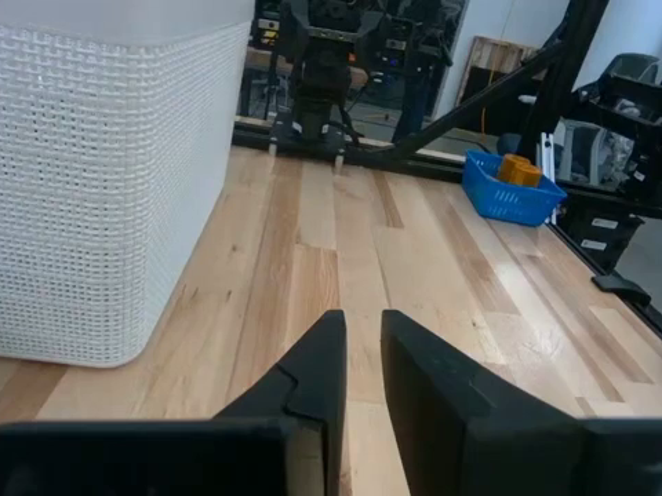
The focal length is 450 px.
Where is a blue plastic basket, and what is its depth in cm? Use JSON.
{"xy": [506, 201], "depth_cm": 62.6}
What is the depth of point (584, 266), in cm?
56.1
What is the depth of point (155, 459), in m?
0.035
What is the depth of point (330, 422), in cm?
6.2
